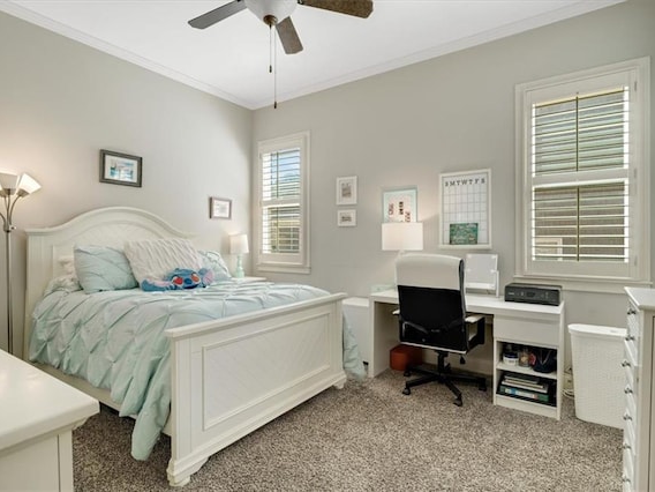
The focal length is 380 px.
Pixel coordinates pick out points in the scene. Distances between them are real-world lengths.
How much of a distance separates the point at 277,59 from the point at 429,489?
3.61 meters

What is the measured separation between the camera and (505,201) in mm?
3094

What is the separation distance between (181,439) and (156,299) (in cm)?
80

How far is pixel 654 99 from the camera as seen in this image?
252 centimetres

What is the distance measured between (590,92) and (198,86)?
12.2 feet

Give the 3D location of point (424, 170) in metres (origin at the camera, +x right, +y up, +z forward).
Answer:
(0.91, 0.71, 3.51)

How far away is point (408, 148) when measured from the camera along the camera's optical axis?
360 cm

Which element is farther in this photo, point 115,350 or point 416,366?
point 416,366

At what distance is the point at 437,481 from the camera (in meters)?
1.80

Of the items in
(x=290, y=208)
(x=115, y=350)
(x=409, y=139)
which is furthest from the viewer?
(x=290, y=208)

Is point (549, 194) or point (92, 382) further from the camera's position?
point (549, 194)

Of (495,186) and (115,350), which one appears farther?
(495,186)

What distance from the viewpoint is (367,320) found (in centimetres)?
338

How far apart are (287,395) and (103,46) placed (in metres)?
3.39

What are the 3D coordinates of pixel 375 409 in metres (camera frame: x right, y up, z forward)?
(0.33, -1.11, 2.55)

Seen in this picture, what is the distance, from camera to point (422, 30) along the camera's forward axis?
10.3ft

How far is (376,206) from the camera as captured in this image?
3807 millimetres

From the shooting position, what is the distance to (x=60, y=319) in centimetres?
259

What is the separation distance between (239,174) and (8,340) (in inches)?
109

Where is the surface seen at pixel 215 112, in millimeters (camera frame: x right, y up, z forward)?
(-1315, 1561, 4407)

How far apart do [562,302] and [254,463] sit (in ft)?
7.70

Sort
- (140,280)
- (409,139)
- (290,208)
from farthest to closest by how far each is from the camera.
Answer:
(290,208)
(409,139)
(140,280)

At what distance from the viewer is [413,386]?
2.85 m
